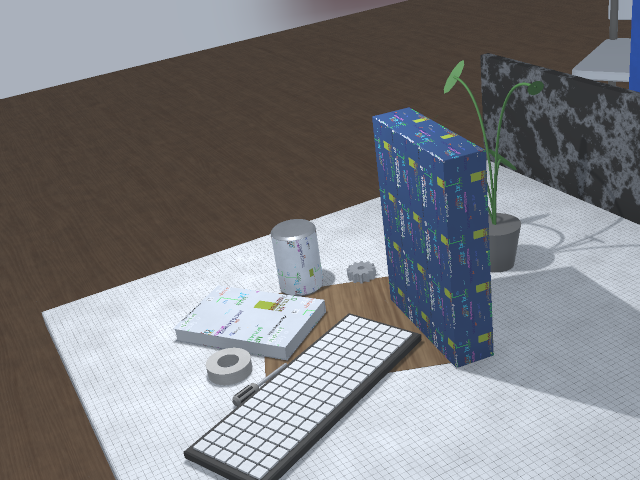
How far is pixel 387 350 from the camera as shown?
1.18 metres

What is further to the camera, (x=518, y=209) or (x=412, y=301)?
(x=518, y=209)

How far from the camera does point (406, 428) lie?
104.9cm

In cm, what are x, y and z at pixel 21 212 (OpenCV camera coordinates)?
(-124.8, -11.5, 348.6)

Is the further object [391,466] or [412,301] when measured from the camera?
[412,301]

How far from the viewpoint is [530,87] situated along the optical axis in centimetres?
108.2

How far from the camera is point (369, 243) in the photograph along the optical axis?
1.51 metres

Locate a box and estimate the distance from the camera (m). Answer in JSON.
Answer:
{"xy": [436, 232], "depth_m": 1.084}

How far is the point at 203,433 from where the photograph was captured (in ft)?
3.58

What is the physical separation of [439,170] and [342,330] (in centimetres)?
32.5

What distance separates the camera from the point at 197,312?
132.3 centimetres

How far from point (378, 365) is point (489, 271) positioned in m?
0.20

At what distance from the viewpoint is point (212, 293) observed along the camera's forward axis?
137.2cm

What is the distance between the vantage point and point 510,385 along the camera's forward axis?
1099mm

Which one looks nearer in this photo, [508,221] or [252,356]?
[252,356]

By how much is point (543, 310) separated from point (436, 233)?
0.885ft

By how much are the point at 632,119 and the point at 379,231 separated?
1.568 feet

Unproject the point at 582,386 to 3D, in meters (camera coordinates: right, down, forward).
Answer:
(0.340, 0.190, 1.079)
